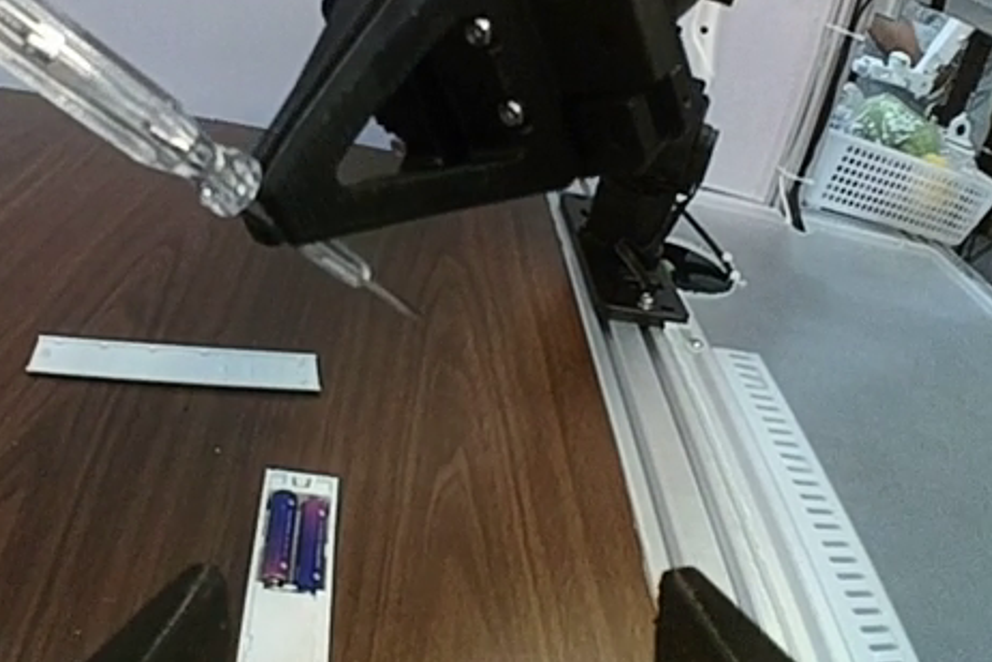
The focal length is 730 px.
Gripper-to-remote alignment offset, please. left 0.052 metres, down 0.119 metres
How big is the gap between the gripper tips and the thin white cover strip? 0.289 metres
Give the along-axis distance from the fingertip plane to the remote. 0.070 metres
